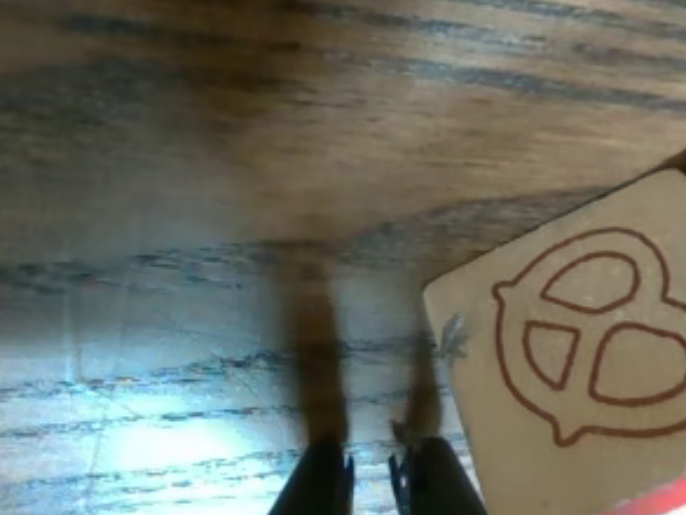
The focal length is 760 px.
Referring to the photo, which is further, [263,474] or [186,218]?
[263,474]

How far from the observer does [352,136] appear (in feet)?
0.22

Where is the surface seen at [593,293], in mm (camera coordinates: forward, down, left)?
(72, 3, -24)

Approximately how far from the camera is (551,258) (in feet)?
0.25

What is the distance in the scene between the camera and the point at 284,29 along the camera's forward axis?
6.1 centimetres

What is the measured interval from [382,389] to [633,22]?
0.162 feet

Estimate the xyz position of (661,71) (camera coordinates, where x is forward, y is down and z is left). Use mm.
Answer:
(67, -17, -29)

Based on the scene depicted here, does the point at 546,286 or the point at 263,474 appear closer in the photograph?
the point at 546,286

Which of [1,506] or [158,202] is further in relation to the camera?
[1,506]

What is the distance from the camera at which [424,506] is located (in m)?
0.08

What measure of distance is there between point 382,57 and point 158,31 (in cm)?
1.8

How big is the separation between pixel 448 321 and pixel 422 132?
0.02 m

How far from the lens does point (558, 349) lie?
0.233 feet

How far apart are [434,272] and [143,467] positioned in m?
0.04

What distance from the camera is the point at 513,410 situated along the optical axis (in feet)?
0.23

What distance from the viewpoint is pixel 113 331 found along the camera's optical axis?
8.0 centimetres

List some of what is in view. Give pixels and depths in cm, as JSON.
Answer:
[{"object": "wooden letter blocks", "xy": [630, 349], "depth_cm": 6.8}]

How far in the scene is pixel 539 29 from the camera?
0.06 m
